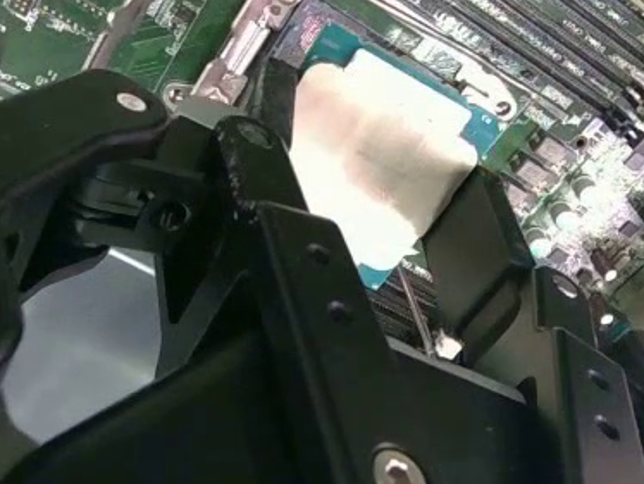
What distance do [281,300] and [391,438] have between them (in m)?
0.020

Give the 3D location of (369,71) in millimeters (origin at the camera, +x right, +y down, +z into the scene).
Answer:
(10, -35, 137)

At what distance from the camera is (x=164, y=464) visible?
0.063 meters

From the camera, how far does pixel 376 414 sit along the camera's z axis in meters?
0.069

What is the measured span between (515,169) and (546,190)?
1.9 cm

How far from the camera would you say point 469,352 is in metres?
0.126

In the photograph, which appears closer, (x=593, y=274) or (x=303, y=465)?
(x=303, y=465)

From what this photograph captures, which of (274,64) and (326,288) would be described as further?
(274,64)

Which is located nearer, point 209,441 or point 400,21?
point 209,441

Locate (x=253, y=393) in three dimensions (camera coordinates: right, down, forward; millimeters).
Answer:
(-7, 16, 74)

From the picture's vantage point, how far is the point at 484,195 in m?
0.141

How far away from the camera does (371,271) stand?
165mm

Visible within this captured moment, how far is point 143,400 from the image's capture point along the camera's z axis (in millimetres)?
68

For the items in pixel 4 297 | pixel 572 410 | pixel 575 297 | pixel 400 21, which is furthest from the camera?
pixel 400 21

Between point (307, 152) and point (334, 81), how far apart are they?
0.055 feet

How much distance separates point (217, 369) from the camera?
7.5cm

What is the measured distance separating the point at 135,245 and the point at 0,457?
4.7cm

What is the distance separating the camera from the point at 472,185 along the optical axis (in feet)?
0.482

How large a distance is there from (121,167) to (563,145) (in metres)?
0.182

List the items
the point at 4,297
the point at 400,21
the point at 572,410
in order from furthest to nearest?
1. the point at 400,21
2. the point at 572,410
3. the point at 4,297

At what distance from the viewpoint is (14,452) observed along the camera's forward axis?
0.208 feet

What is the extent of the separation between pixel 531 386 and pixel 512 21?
0.149 metres

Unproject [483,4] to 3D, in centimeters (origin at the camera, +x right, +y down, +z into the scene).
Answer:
(5.1, -7.5, 20.8)
